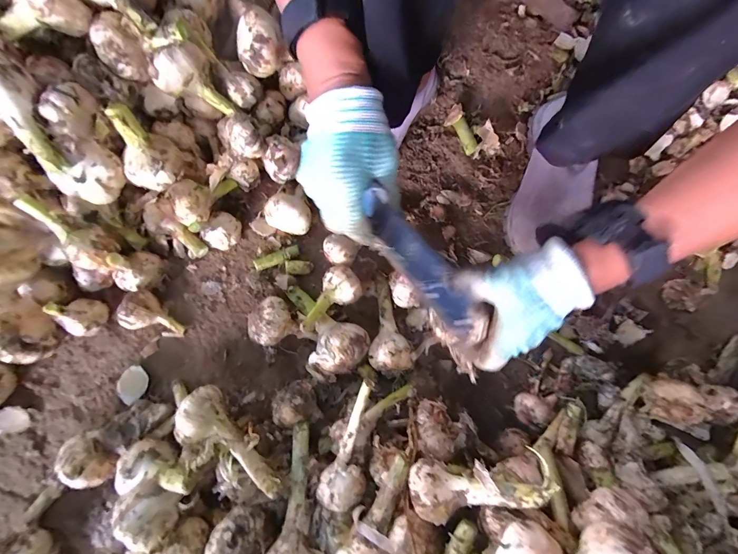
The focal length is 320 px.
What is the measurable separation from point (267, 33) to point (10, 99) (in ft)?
0.786

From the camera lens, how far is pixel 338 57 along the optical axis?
0.228 meters

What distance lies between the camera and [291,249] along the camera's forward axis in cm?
41.2

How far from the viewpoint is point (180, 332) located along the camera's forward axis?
399 millimetres

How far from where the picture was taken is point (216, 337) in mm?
401

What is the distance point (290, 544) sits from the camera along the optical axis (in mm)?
283

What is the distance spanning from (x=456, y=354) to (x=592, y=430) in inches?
8.41

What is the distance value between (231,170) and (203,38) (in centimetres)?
14.5

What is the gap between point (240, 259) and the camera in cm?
42.6

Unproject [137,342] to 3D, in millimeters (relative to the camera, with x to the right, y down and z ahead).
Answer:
(-295, 83, 408)

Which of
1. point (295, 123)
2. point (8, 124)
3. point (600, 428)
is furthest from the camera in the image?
point (295, 123)

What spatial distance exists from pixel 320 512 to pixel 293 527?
26mm

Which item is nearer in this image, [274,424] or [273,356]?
[274,424]

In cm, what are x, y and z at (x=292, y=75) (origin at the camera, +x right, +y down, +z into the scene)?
(-9.7, -25.5, 40.6)

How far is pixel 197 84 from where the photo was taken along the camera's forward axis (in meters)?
0.354

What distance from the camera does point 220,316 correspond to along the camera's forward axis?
0.411m

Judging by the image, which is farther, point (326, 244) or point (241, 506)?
point (326, 244)

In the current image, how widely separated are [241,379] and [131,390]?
0.129m

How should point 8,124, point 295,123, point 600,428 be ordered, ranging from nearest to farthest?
point 8,124 < point 600,428 < point 295,123

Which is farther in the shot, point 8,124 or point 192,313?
point 192,313

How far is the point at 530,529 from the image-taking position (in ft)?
0.775

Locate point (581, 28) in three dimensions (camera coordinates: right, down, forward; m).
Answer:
(0.323, -0.377, 0.486)

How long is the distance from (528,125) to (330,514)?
1.758 ft
